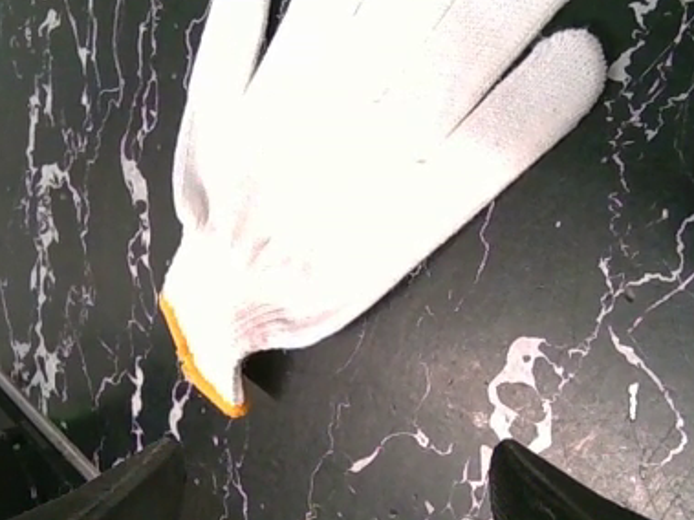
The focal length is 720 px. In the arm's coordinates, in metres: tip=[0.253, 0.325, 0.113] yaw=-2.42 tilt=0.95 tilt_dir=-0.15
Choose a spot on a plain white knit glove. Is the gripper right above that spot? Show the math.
Plain white knit glove: pixel (334, 160)
Where the gripper would land: (552, 381)
Error right in the image ≈ -0.081 m
Error up in the image ≈ 0.069 m
Image right, in the arm's axes = (cos(yaw), sin(yaw)) = (cos(-2.42), sin(-2.42)) = (-0.751, -0.661)
Image up, in the arm's axes = (-sin(yaw), cos(yaw)) = (0.661, -0.751)
Move = error right * image right + error up * image up = -0.081 * (-0.751, -0.661) + 0.069 * (0.661, -0.751) = (0.106, 0.002) m
Goal = tip + move = (0.253, 0.325) + (0.106, 0.002) = (0.359, 0.327) m
Length of the move = sqrt(0.106^2 + 0.002^2) = 0.106 m
Lined up (within 0.02 m)? 0.106 >= 0.02, so no
